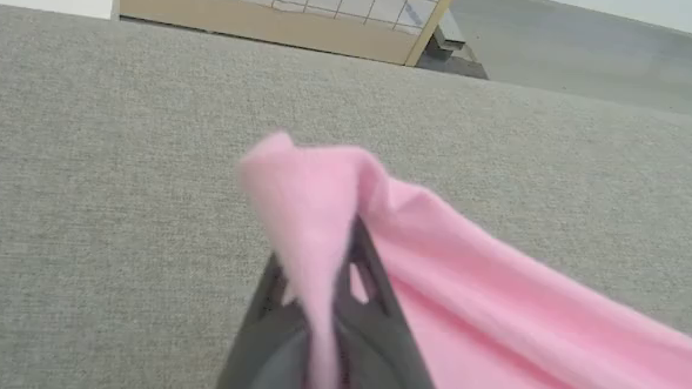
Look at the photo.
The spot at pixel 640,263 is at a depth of 11.4 in.
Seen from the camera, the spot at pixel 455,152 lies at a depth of 11.6 in.
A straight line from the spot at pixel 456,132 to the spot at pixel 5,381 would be 9.2 in long.
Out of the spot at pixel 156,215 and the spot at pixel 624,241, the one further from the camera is the spot at pixel 624,241.
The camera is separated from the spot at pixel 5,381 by 6.1 in.
